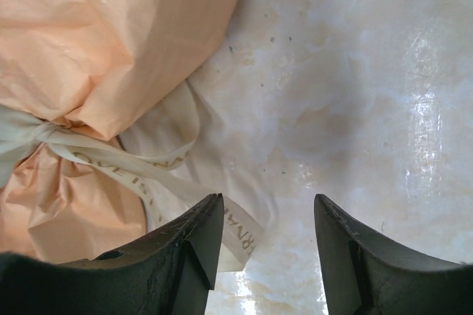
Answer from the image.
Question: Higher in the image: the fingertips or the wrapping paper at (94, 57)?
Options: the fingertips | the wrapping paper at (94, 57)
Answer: the wrapping paper at (94, 57)

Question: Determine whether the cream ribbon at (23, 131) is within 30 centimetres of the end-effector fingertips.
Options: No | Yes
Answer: Yes

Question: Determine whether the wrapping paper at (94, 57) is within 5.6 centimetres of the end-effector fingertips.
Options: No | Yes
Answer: No

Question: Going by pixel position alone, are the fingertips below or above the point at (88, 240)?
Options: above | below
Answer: above

